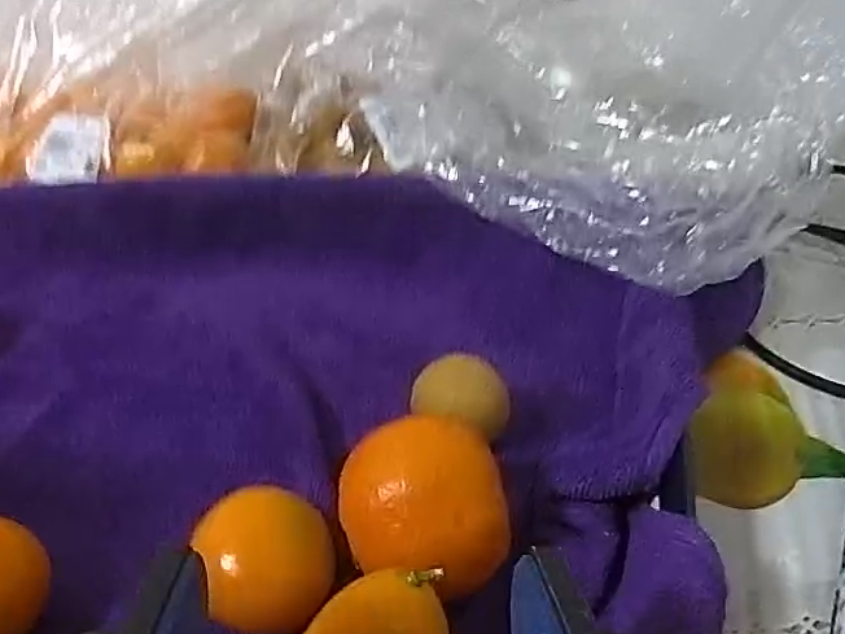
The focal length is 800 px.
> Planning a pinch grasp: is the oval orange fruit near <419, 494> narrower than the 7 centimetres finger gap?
Yes
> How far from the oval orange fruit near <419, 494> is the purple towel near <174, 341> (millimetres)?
138 millimetres
